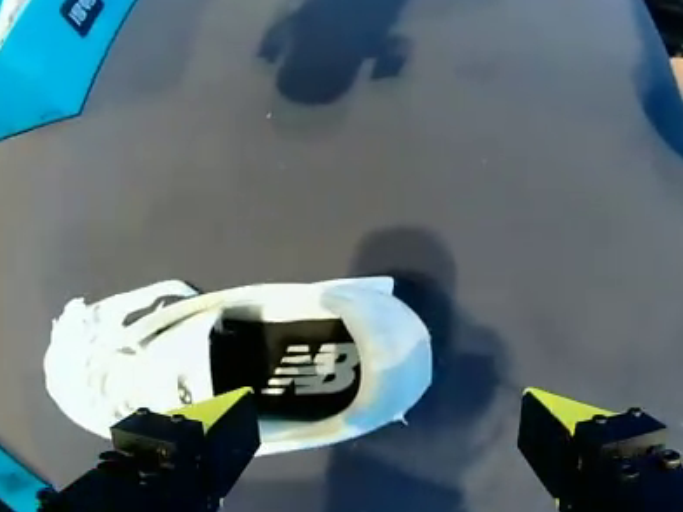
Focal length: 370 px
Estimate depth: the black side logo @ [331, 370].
19.2cm.
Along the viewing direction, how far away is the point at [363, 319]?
Its depth is about 14.2cm.
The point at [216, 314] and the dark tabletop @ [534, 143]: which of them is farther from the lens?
the dark tabletop @ [534, 143]
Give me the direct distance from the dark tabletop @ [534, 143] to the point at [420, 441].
Somewhere around 23.1cm.
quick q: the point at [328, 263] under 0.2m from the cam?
no
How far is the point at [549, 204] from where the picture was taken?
Looks like 23.3cm.
